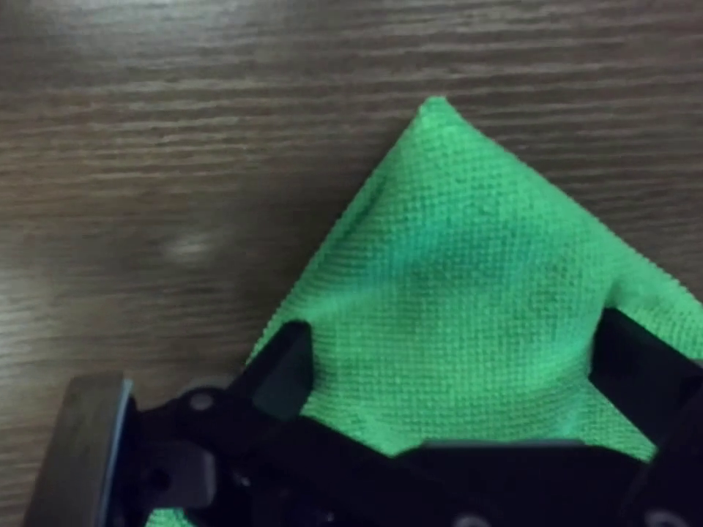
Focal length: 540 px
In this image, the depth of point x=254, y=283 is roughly 144 mm.
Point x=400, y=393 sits 140 mm from the camera.
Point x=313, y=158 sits 134 mm from the camera.
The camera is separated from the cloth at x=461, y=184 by 129 mm.
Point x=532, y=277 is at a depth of 134 mm.
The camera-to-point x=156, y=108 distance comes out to 129 mm.
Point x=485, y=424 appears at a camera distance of 140 mm.
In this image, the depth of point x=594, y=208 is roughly 143 mm.
